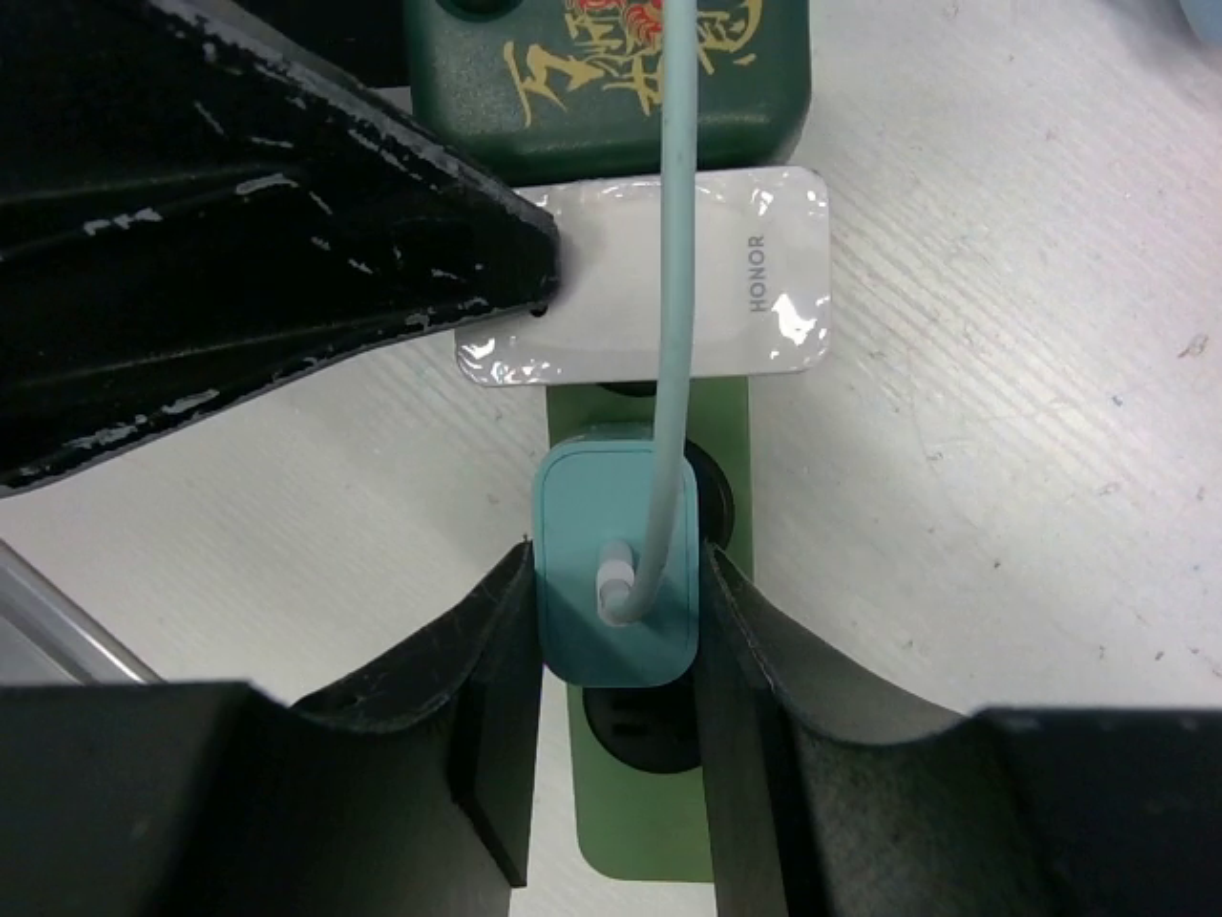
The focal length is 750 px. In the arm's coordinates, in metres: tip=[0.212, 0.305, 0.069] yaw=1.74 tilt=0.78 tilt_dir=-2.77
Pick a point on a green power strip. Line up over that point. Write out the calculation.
Green power strip: at (642, 843)
Going straight down, the gripper lands at: (619, 560)
Offset right in the image ≈ 0.003 m
Offset up in the image ≈ -0.068 m
Image right, in the arm's axes = (cos(yaw), sin(yaw)) = (cos(1.74), sin(1.74)) = (-0.168, 0.986)
Image up, in the arm's axes = (-sin(yaw), cos(yaw)) = (-0.986, -0.168)
Move = offset right * image right + offset up * image up = 0.003 * (-0.168, 0.986) + (-0.068) * (-0.986, -0.168) = (0.067, 0.014) m
Target = tip + move = (0.212, 0.305) + (0.067, 0.014) = (0.279, 0.319) m
Distance to move = sqrt(0.067^2 + 0.014^2) = 0.068 m
Lined up to begin with (within 0.02 m)? 0.068 >= 0.02, so no
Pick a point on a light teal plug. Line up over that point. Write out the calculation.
Light teal plug: at (583, 516)
Going straight down, the gripper lands at: (619, 560)
Offset right in the image ≈ -0.001 m
Offset up in the image ≈ 0.013 m
Image right, in the arm's axes = (cos(yaw), sin(yaw)) = (cos(1.74), sin(1.74)) = (-0.168, 0.986)
Image up, in the arm's axes = (-sin(yaw), cos(yaw)) = (-0.986, -0.168)
Move = offset right * image right + offset up * image up = -0.001 * (-0.168, 0.986) + 0.013 * (-0.986, -0.168) = (-0.013, -0.003) m
Target = tip + move = (0.212, 0.305) + (-0.013, -0.003) = (0.199, 0.302) m
Distance to move = sqrt((-0.013)^2 + (-0.003)^2) = 0.013 m
Lined up to begin with (within 0.02 m)? 0.013 < 0.02, so yes
